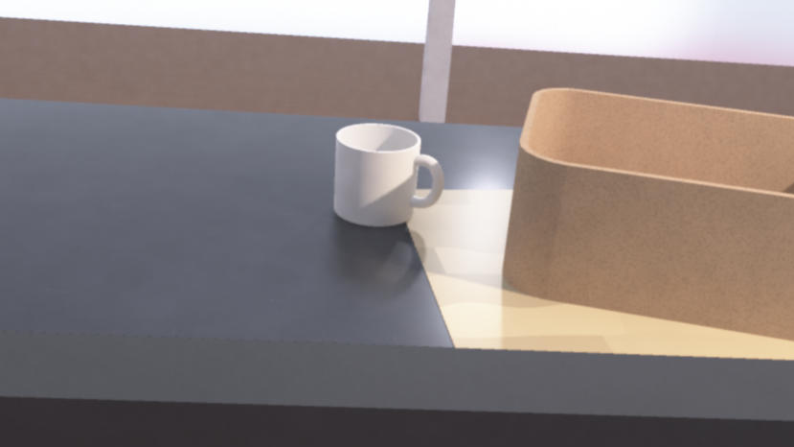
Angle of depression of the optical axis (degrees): 25°
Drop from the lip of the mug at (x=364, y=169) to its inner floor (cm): 6.3 cm
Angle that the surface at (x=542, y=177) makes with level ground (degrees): 90°
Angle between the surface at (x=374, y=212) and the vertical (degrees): 1°
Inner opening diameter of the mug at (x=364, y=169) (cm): 7.1 cm
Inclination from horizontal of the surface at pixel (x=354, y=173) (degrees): 90°
